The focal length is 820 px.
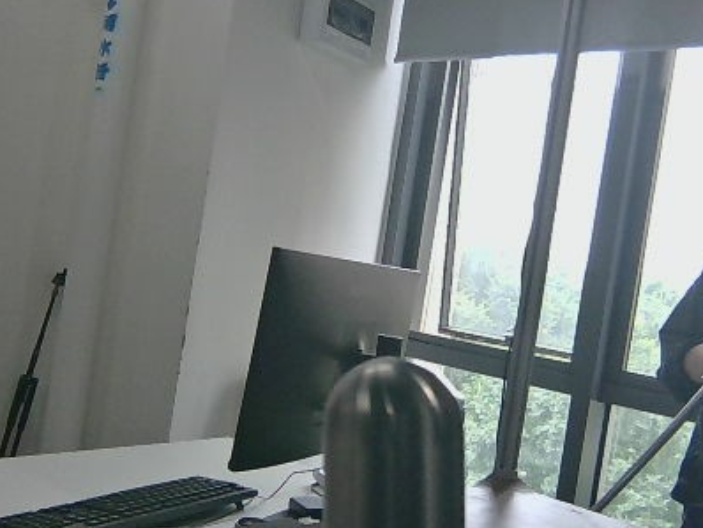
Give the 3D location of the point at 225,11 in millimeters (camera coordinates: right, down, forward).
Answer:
(-385, -769, 2512)

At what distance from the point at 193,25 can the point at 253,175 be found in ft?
1.642

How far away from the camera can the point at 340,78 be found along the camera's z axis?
295.3cm

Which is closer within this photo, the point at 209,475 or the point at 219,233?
the point at 209,475

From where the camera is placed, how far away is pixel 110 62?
2.639 metres

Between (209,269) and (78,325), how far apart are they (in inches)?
20.03

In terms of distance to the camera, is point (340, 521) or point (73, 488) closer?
point (340, 521)

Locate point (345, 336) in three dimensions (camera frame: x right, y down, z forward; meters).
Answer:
(-0.010, 0.118, 1.335)

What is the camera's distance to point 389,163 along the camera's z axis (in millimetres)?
3272

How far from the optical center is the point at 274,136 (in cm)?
272.5

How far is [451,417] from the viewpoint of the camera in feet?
0.412

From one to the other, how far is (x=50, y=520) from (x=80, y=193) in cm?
173.4

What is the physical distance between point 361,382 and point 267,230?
2640 mm

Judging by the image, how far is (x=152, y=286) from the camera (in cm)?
259.8

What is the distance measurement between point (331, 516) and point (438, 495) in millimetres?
17

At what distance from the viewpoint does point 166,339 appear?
2550 millimetres

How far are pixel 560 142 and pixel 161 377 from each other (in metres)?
1.578

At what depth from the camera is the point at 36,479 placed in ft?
4.530

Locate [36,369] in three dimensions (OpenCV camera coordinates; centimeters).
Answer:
(-111.6, 37.5, 287.9)

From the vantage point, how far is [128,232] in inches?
105.28

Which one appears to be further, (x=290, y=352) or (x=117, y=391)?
(x=117, y=391)

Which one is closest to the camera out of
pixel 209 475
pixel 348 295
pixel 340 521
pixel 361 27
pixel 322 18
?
pixel 340 521

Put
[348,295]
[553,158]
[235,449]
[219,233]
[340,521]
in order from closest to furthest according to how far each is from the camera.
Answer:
[340,521]
[235,449]
[348,295]
[553,158]
[219,233]
